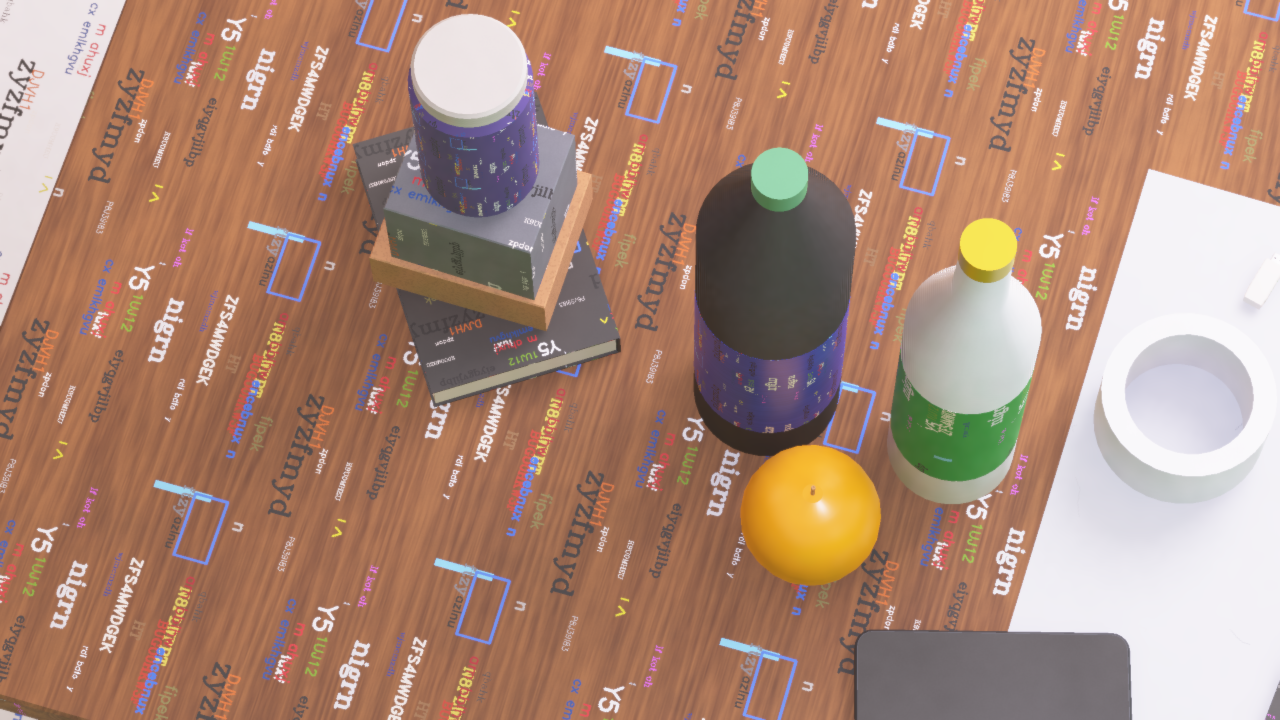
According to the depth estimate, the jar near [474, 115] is 2.11 m from the camera.
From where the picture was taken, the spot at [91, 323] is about 2.35 m away.
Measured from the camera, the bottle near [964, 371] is 2.12 m away.
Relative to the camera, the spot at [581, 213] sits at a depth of 2.32 m.
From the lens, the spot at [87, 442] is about 2.32 m away.
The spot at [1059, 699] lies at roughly 2.25 m from the camera.
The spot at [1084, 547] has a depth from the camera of 2.29 m.
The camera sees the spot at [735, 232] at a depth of 2.08 m.
